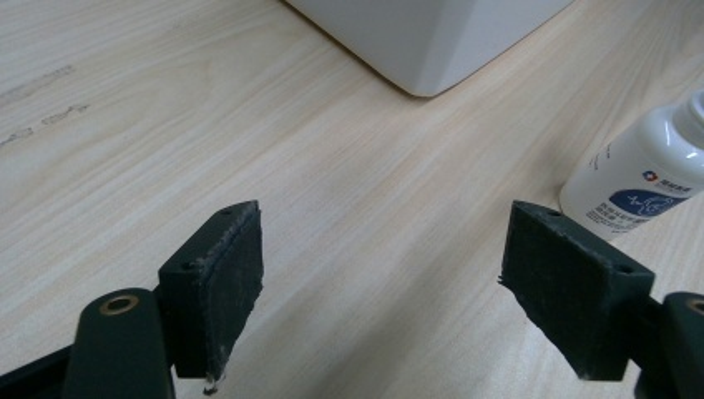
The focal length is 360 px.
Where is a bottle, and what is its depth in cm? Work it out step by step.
Pixel: (638, 178)
Edges: (623, 133), (665, 210)
Apparent size = √((665 - 623)² + (210 - 133)²) = 88 px
Physical size ≈ 3.1 cm
Depth = focal length × physical size / apparent size = 360 × 3.1 / 88 = 12.7 cm
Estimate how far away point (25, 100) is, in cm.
15.9
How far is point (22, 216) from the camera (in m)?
0.13
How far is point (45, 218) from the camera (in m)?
0.13
